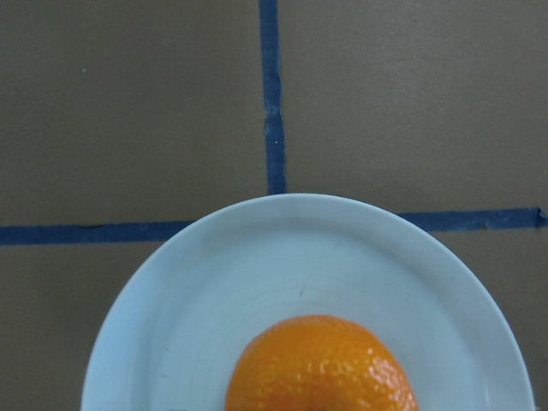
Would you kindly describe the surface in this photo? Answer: It is a brownish-grey surface marked with strips of blue tape.
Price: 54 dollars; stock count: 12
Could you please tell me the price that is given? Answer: The price given is 54 dollars.
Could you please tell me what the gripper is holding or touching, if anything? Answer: No gripper is visible in the photo, and nothing can be seen being held.
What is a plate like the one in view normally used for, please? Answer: Serving or holding food.
Pick the farther one: the plate at (256, 257) or the orange at (321, 363). Answer: the plate
